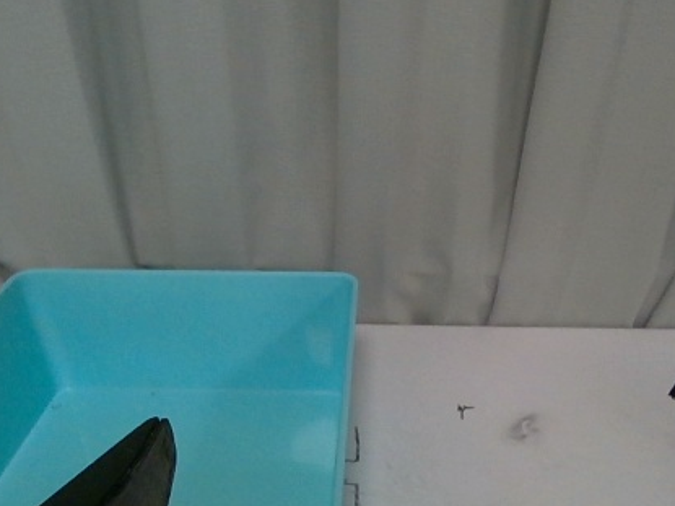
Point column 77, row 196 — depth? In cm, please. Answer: Roughly 49.8 cm from the viewpoint.
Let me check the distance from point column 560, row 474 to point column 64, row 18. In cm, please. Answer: Close to 43.7 cm.
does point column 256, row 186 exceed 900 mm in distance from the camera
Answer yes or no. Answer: no
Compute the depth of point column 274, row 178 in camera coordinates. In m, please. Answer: Roughly 0.487 m from the viewpoint.
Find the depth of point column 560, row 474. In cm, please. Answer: It's about 41.8 cm away.
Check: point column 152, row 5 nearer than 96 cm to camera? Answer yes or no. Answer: yes
